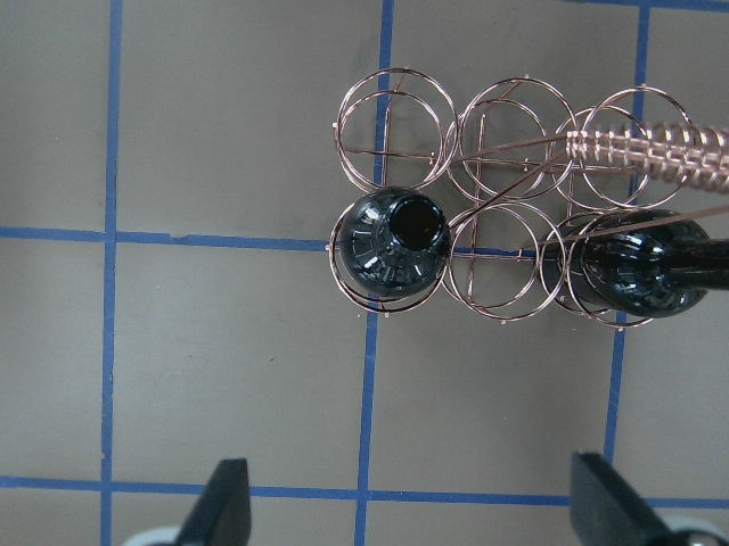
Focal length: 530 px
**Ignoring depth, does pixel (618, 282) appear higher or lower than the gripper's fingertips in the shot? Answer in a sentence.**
In the shot, pixel (618, 282) appears higher than the gripper's fingertips.

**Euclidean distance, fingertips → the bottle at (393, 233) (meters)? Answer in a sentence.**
The distance separating the bottle at (393, 233) from the fingertips is 0.108 meters.

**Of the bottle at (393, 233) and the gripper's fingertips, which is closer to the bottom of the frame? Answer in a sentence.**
The gripper's fingertips are nearer the bottom of the frame than the bottle at (393, 233).

